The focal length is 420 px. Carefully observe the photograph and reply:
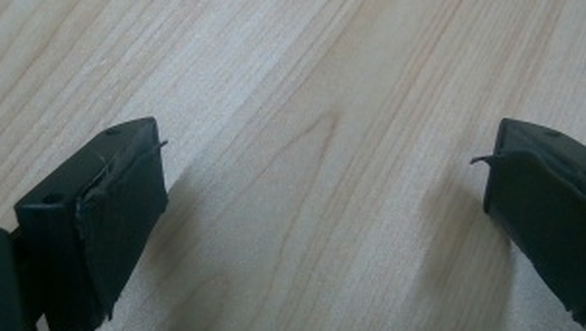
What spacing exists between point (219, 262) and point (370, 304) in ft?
0.115

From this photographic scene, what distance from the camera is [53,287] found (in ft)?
0.207

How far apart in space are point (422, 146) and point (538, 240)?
0.039m

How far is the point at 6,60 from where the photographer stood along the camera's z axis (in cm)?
11.7

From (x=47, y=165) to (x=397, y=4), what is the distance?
0.108 m

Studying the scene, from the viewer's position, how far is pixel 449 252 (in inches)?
3.87

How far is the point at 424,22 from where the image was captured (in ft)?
0.407

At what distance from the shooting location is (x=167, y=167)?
10.5cm

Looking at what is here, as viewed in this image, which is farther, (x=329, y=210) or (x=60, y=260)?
(x=329, y=210)

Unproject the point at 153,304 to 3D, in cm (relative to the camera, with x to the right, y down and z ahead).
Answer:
(-3.0, 3.0, 9.3)

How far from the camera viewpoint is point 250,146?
0.108 m

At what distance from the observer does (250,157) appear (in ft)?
0.349

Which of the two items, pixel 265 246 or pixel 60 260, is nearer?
pixel 60 260

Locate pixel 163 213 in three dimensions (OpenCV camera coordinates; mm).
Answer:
(-31, 12, 101)

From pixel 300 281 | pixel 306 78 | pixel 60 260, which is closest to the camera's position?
pixel 60 260

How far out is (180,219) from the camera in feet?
0.328

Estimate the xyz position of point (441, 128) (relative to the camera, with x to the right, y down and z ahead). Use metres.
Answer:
(0.039, -0.010, 0.111)

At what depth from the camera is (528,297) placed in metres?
0.095

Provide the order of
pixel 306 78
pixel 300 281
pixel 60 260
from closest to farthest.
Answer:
pixel 60 260, pixel 300 281, pixel 306 78

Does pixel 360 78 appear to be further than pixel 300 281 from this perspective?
Yes

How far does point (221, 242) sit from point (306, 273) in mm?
21

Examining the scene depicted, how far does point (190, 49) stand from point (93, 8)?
0.035 meters

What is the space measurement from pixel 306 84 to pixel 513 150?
0.181 ft
